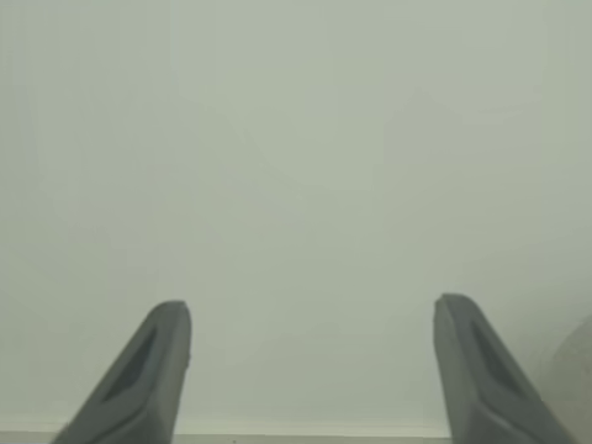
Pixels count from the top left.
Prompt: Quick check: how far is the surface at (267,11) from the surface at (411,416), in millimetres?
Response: 458

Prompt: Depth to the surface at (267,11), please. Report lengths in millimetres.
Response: 507

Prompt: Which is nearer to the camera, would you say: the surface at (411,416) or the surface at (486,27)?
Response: surface at (486,27)

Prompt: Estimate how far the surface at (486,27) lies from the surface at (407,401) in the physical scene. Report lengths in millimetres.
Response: 401

